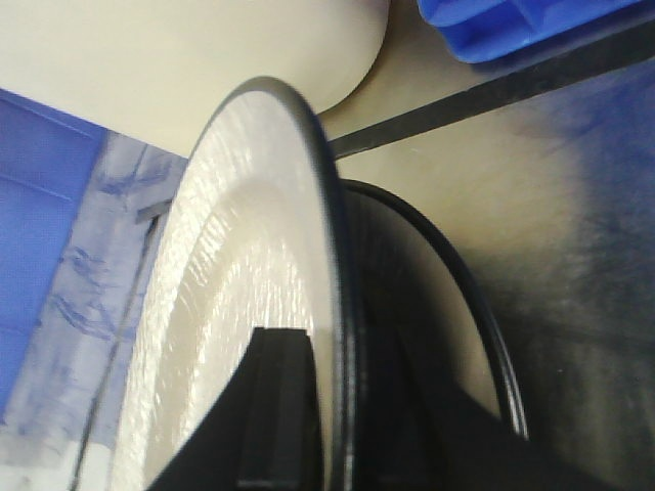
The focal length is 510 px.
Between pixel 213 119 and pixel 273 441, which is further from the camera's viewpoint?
pixel 213 119

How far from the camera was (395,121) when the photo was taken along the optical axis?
273 millimetres

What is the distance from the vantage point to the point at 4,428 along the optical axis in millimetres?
617

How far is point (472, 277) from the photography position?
0.157 m

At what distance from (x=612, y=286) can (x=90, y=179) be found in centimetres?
71.3

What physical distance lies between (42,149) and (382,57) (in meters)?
0.534

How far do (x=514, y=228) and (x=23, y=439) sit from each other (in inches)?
23.47

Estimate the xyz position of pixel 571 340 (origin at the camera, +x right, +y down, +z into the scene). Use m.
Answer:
(0.079, 0.036, 0.165)

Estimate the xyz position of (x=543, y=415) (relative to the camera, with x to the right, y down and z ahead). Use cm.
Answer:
(6.9, 6.0, 16.3)

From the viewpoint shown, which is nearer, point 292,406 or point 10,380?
point 292,406

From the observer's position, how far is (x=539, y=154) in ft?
0.653

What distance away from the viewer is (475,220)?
0.690 ft

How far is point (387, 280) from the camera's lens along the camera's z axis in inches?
7.89

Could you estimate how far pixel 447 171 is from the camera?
0.232 metres

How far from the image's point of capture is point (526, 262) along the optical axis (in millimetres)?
186

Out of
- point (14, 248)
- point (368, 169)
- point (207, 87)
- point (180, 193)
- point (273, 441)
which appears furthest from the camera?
point (14, 248)

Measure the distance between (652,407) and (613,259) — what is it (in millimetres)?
46

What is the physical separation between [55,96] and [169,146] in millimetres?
85

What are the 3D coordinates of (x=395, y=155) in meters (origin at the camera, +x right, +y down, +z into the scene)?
(0.035, -0.038, 0.263)

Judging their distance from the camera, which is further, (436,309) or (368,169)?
(368,169)

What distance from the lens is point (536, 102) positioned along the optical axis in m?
0.209

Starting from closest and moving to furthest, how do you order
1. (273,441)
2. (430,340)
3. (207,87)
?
(273,441)
(430,340)
(207,87)
